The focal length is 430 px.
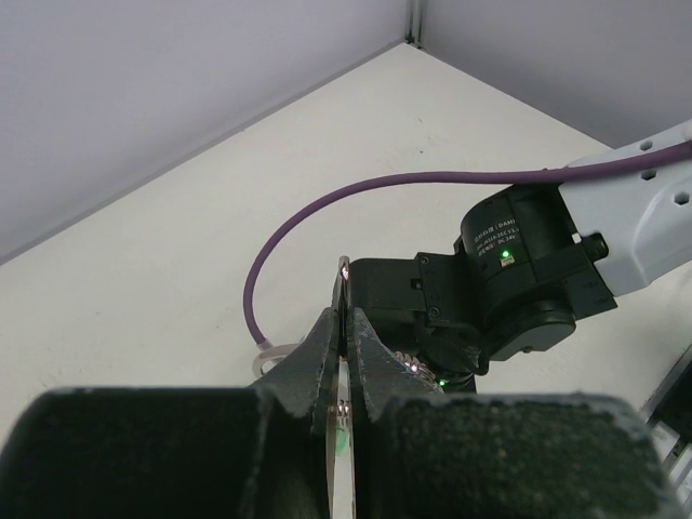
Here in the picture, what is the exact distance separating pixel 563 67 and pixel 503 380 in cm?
55.8

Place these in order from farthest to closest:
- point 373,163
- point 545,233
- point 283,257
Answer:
point 373,163, point 283,257, point 545,233

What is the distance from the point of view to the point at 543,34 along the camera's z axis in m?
0.71

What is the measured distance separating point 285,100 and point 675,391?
732 millimetres

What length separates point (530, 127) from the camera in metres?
0.71

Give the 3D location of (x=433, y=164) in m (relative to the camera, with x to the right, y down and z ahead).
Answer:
(0.137, -0.157, 0.672)

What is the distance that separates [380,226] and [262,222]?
0.567ft

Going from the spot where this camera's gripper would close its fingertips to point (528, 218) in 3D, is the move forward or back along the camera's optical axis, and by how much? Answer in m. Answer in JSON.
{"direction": "forward", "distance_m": 0.078}

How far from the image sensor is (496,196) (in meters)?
0.25

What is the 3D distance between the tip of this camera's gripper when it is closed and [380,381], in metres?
0.07

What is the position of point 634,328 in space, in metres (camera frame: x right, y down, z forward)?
(0.345, 0.077, 0.502)

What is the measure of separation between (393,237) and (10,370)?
0.51 m

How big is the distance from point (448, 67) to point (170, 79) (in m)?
0.51

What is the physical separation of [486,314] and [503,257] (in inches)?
1.26

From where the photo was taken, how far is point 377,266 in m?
0.27

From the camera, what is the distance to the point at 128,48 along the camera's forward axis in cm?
57.2

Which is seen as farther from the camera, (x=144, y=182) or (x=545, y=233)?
(x=144, y=182)

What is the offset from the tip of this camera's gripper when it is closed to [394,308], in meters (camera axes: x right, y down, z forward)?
(0.028, 0.008, 0.099)

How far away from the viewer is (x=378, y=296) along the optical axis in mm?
252

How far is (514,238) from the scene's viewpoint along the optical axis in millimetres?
227

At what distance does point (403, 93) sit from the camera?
779 millimetres

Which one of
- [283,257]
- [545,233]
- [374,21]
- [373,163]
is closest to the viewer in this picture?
[545,233]

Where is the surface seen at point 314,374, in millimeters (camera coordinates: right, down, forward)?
(-7, 22, 86)

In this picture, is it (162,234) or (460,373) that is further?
(162,234)

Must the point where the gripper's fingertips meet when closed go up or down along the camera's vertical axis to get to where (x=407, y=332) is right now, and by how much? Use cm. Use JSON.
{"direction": "down", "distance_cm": 2.5}

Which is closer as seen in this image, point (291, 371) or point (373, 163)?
point (291, 371)

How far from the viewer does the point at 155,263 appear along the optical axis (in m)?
0.59
